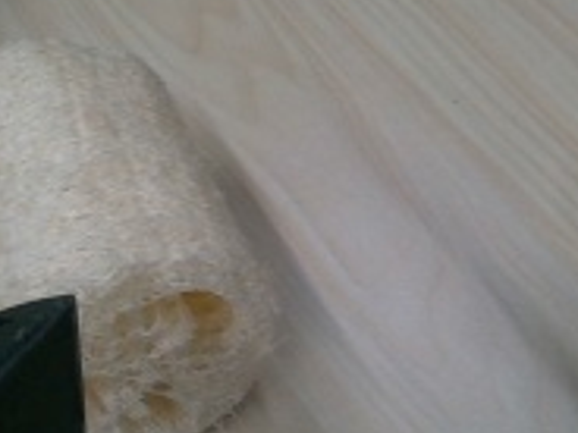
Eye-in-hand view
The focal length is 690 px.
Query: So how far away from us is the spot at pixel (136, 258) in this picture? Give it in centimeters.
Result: 12.9 cm.
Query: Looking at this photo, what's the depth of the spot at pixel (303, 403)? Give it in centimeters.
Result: 17.1 cm.
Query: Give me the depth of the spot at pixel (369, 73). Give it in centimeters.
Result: 24.0 cm.
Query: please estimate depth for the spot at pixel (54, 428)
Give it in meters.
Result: 0.079 m.
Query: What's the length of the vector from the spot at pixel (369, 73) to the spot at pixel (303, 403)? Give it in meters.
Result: 0.121 m.
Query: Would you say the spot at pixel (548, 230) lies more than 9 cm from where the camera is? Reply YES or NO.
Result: YES.
